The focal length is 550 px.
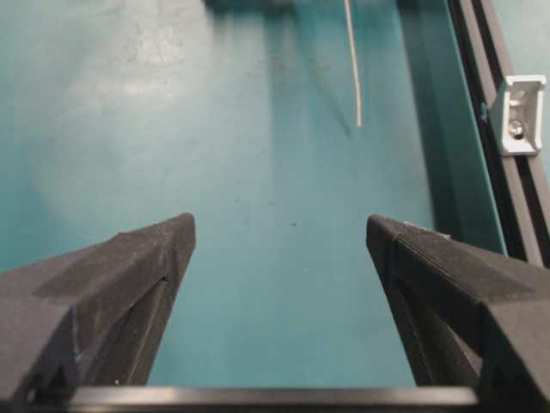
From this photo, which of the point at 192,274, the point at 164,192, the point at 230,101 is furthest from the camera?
the point at 230,101

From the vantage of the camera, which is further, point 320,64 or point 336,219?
point 320,64

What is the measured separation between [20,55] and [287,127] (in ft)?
0.62

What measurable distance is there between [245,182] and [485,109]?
13.4 centimetres

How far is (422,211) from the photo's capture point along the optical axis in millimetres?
294

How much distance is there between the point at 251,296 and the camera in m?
0.27

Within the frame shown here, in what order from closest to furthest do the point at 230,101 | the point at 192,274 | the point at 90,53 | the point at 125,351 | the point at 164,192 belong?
the point at 125,351 < the point at 192,274 < the point at 164,192 < the point at 230,101 < the point at 90,53

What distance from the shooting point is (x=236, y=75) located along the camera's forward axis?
13.79 inches

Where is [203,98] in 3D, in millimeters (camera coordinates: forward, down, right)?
(341, -65, -39)

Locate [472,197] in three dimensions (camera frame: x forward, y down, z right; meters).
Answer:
(0.297, -0.003, 0.112)

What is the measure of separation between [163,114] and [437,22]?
0.19 m

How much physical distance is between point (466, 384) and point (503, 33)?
0.31 meters

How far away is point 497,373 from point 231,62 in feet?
0.99

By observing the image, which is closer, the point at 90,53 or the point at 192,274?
the point at 192,274

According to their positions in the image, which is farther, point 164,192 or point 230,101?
point 230,101

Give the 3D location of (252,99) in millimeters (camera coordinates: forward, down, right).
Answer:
(340, -64, -9)

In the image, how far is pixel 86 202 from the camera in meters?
0.30

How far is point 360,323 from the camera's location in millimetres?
263

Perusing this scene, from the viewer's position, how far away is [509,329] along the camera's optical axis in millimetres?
87

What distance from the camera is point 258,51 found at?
1.186ft

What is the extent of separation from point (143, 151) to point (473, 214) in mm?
188

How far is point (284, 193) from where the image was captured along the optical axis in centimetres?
30.3

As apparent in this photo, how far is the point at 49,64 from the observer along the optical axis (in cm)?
36.0
